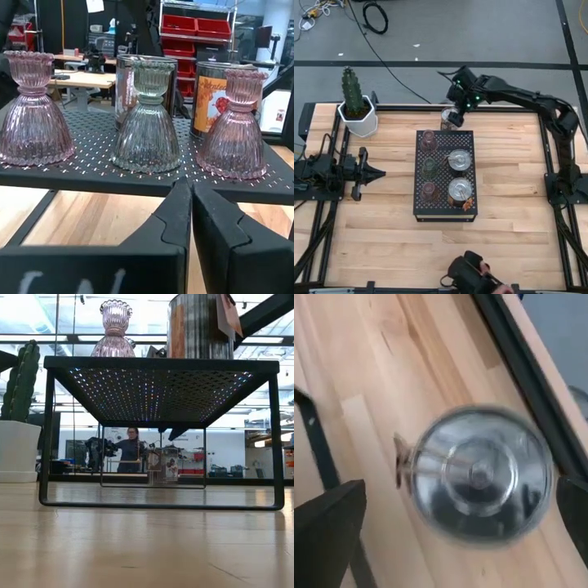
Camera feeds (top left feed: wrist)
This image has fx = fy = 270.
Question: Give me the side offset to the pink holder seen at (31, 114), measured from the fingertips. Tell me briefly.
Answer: Roughly 12.5 centimetres left for the pink holder seen at (31, 114).

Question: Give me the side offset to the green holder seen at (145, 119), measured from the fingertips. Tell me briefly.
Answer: Roughly 3.0 centimetres left for the green holder seen at (145, 119).

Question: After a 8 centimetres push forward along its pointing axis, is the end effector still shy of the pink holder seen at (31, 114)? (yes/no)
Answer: yes

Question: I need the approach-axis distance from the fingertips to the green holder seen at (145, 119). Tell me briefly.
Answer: Around 12.9 centimetres to go.

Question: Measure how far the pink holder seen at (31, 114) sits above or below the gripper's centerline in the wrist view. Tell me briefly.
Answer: Nudge it 0.8 centimetres up.

